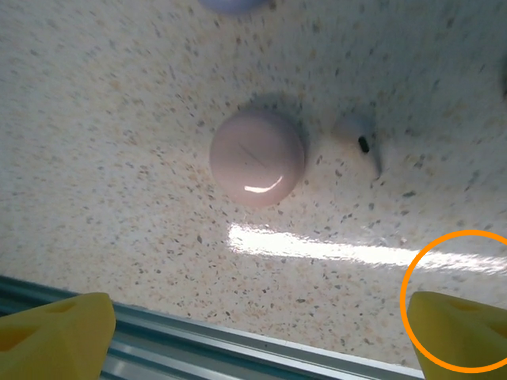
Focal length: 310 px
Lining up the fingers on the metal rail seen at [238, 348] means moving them 1.3 centimeters left and 11.4 centimeters down.
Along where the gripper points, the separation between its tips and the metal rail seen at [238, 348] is 7.2 centimeters.
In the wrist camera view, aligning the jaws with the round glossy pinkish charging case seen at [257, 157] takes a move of 0.1 centimeters left and 2.0 centimeters up.
